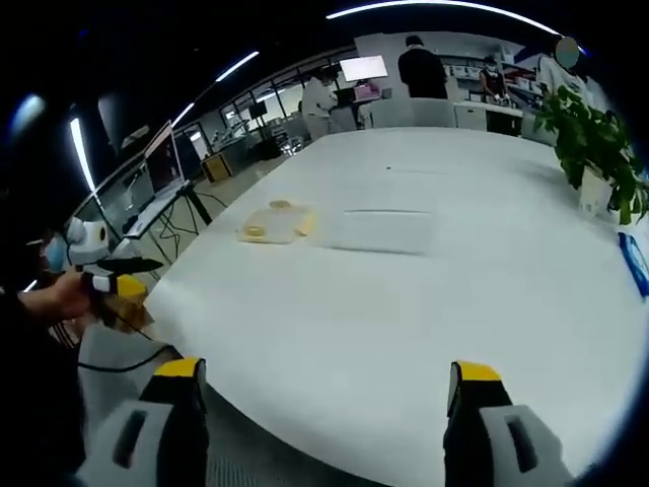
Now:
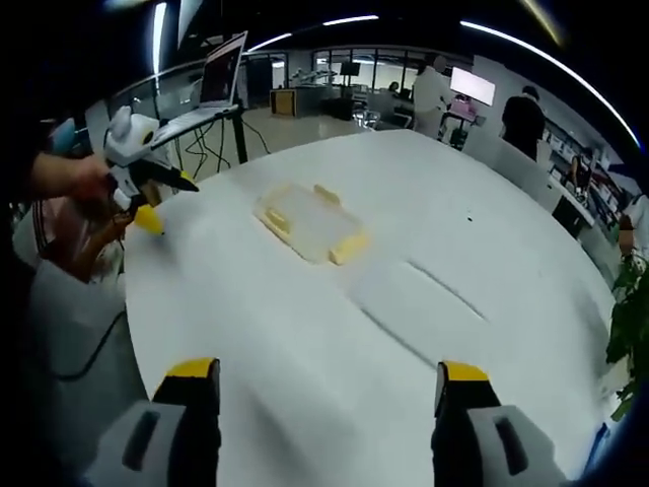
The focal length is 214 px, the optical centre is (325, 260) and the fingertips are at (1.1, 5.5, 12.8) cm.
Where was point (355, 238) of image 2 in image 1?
[311, 216]
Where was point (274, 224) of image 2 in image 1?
[254, 236]
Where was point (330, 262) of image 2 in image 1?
[300, 237]
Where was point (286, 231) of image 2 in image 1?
[263, 235]
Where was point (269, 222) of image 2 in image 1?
[250, 237]
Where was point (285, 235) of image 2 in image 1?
[263, 238]
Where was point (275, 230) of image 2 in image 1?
[255, 240]
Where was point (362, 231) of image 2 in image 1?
[313, 212]
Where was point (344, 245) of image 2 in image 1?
[305, 223]
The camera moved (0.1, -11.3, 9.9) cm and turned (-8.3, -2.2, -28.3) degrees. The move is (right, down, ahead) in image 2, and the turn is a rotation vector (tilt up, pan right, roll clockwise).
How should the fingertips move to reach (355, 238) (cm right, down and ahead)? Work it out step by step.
Match in image 1: (311, 216)
Lens distortion: small
With the camera's turn undone = (311, 216) rotated by (8.3, 2.2, 28.3) degrees = (350, 184)
Shift in y = 184 - 238 = -54 px
Pixels from centre = 184 - 260 = -76 px
Depth = (focal length * move down - pixels from centre * move ahead) / shift = (214 * (-11.3) - (-76) * 9.9) / (-54) = (-2418.2 - (-752.4)) / (-54) = -1665.8 / (-54) = 30.8 cm
Right of the camera = (x - centre x) * depth / focal length = (355 - 325) * 30.8 / 214 = 4.3 cm
Down from the camera = (y - centre y) * depth / focal length = (238 - 260) * 30.8 / 214 = -3.2 cm
Offset = (right, down, depth) - fingertips = (4.3, -3.2, 30.8) - (1.1, 5.5, 12.8) = (3.2, -8.7, 18.0) cm
Between the fingers? no
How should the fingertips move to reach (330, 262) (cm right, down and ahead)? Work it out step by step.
Match in image 1: (300, 237)
Lens distortion: small
With the camera's turn undone = (300, 237) rotated by (8.3, 2.2, 28.3) degrees = (329, 199)
Shift in y = 199 - 262 = -63 px
Pixels from centre = 199 - 260 = -61 px
Depth = (focal length * move down - pixels from centre * move ahead) / shift = (214 * (-11.3) - (-61) * 9.9) / (-63) = (-2418.2 - (-603.9)) / (-63) = -1814.3 / (-63) = 28.8 cm
Right of the camera = (x - centre x) * depth / focal length = (330 - 325) * 28.8 / 214 = 0.7 cm
Down from the camera = (y - centre y) * depth / focal length = (262 - 260) * 28.8 / 214 = 0.3 cm
Offset = (right, down, depth) - fingertips = (0.7, 0.3, 28.8) - (1.1, 5.5, 12.8) = (-0.4, -5.2, 16.0) cm
Between the fingers? no
